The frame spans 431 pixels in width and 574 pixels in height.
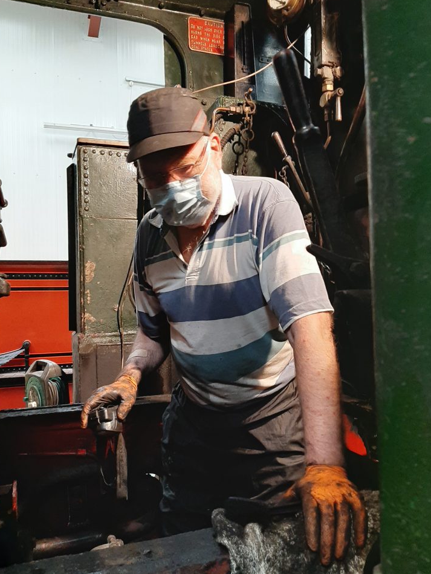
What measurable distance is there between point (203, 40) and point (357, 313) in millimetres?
3111

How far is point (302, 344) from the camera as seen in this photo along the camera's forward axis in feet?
3.61

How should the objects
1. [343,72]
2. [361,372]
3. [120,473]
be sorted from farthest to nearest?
[343,72]
[120,473]
[361,372]

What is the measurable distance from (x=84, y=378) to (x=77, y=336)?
273mm

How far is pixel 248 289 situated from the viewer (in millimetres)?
1435

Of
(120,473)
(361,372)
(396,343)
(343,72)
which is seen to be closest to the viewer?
(396,343)

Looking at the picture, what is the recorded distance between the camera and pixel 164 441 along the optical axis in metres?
1.90

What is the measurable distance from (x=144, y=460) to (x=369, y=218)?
2149 millimetres

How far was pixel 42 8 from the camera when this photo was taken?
6.48 metres

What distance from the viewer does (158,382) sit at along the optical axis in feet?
9.20

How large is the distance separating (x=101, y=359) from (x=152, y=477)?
830 mm

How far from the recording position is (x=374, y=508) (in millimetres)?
850

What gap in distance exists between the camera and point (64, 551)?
6.49 ft

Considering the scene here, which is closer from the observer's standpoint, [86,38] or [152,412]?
[152,412]

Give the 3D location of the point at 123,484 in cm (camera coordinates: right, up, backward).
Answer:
(-42, -90, -202)

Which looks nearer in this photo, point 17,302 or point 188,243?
point 188,243

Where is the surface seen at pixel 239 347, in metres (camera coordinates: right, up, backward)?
(0.08, -0.20, -1.49)

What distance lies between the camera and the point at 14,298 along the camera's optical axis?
559 cm

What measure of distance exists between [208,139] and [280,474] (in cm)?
120

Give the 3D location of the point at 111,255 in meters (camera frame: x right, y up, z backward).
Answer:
(-0.71, 0.22, -3.04)

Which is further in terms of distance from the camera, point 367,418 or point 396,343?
point 367,418

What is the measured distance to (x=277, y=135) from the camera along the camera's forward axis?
7.89ft

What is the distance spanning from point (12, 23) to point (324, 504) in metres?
7.58
